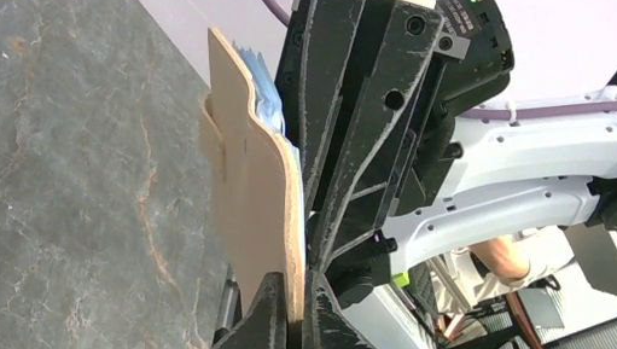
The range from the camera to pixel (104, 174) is 42.4 cm.
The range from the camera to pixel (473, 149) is 37.4 cm.
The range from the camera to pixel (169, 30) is 69.3 cm.
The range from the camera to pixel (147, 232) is 43.6 cm.
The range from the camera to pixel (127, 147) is 47.0 cm.
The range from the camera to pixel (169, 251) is 44.7 cm.
